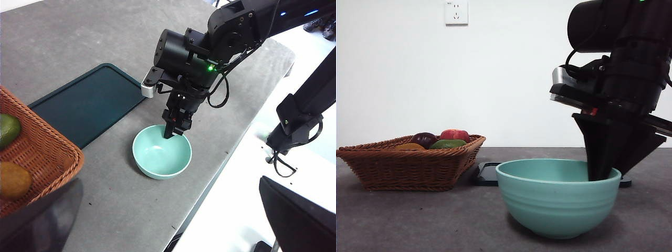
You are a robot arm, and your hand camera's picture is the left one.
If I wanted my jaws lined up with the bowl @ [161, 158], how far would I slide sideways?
2.4 cm left.
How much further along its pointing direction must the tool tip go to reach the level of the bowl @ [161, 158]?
35.9 cm.
